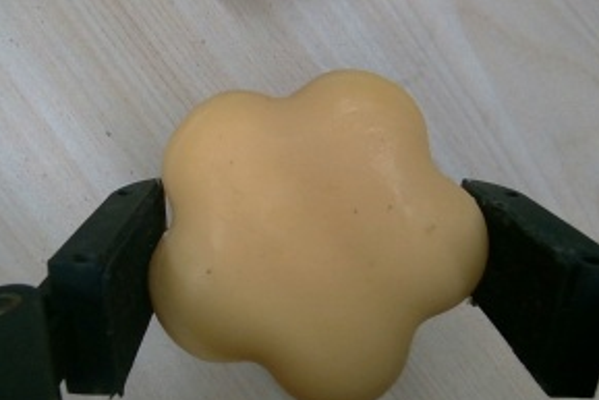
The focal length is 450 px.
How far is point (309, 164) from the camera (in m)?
0.077
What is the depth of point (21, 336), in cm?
5.8
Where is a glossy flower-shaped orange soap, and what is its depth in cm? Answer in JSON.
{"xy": [322, 249], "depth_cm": 7.4}
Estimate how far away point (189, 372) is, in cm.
14.3
